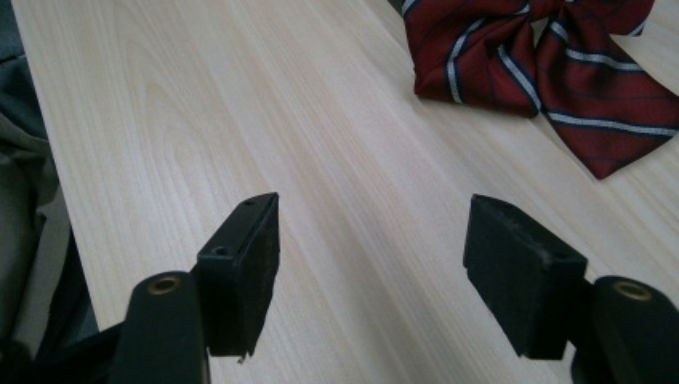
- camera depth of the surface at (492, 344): 15.4 cm
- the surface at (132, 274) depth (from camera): 17.8 cm
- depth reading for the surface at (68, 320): 24.6 cm
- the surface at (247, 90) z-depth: 20.9 cm
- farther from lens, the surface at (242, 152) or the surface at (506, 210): The surface at (242, 152)
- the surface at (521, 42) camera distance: 17.6 cm
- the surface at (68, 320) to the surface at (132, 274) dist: 12.1 cm
